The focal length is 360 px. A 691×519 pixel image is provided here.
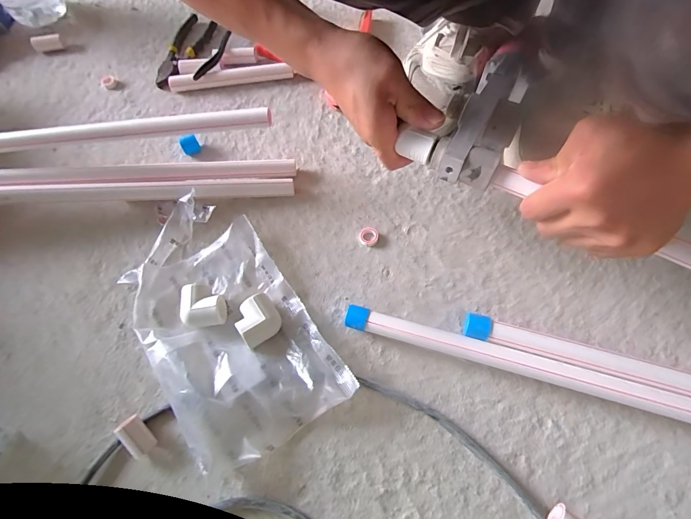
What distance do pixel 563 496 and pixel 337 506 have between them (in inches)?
7.37

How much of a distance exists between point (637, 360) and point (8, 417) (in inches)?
23.40

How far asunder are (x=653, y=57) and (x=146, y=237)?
45.7 cm

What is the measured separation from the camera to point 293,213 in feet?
1.41

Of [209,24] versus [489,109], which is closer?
[489,109]

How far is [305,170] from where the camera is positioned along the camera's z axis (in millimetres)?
453

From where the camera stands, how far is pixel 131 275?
38.0 cm

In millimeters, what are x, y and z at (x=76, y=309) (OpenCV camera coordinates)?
(-287, 53, 386)

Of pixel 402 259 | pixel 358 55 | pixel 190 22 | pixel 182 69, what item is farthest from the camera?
pixel 190 22

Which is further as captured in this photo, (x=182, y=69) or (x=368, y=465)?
(x=182, y=69)

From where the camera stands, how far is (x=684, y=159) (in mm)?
242

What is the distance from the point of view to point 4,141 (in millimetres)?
392

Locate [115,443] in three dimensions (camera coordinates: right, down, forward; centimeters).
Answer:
(-20.6, 16.5, 32.3)

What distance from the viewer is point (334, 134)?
0.48 metres

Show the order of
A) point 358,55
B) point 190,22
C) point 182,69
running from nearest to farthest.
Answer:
point 358,55 → point 182,69 → point 190,22

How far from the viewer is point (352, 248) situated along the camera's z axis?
40.6cm

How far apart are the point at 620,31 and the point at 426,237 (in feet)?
0.91

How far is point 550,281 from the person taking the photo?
37.8 centimetres

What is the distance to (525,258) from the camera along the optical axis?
15.37 inches

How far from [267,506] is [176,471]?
0.298 ft

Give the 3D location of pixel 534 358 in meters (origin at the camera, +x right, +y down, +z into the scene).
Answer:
(0.179, 0.094, 0.341)

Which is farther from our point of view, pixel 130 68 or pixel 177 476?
pixel 130 68

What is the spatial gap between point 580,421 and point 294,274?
304 millimetres
